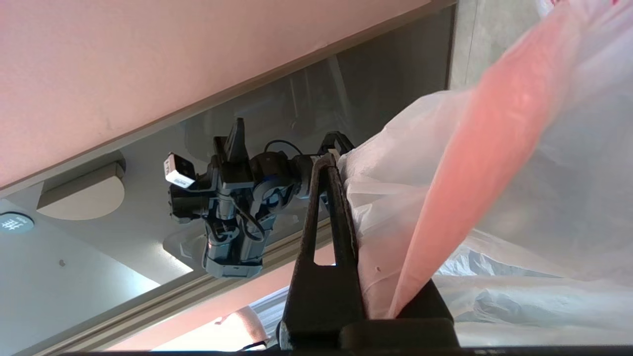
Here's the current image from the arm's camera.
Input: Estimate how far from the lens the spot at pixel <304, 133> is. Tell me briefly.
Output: Roughly 80.4 cm.
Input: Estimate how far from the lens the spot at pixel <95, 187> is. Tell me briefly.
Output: Roughly 66.3 cm.
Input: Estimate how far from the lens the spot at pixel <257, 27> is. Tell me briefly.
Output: Roughly 58.2 cm.
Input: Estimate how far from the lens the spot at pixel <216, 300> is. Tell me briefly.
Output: Roughly 96.7 cm.
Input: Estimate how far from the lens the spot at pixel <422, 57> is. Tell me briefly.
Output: Roughly 77.5 cm.
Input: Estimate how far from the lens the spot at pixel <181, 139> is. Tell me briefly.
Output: Roughly 68.2 cm.
